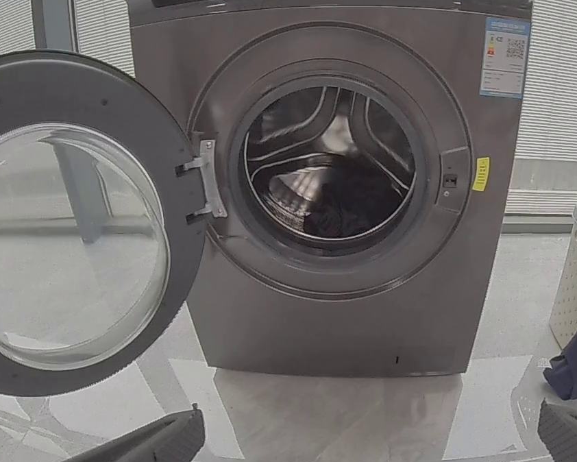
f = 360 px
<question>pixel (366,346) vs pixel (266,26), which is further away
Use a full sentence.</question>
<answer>Of pixel (366,346) and pixel (266,26), the more distant from the viewpoint is pixel (366,346).</answer>
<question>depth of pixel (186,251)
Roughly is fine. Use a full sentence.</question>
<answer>Judging by eye, pixel (186,251) is 56 centimeters from the camera.</answer>
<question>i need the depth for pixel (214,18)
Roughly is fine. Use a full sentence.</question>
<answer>The z-distance from the camera to pixel (214,18) is 46 centimeters.</answer>
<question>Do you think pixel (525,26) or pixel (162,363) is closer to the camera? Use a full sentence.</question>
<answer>Of pixel (525,26) and pixel (162,363), the lower depth value goes to pixel (525,26).</answer>
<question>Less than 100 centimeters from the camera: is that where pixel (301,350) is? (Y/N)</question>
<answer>Y</answer>
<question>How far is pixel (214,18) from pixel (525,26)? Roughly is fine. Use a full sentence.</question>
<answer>Pixel (214,18) and pixel (525,26) sit about 43 centimeters from each other.</answer>
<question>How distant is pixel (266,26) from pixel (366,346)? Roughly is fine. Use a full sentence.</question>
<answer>A string stretched from pixel (366,346) to pixel (266,26) would measure 60 centimeters.</answer>
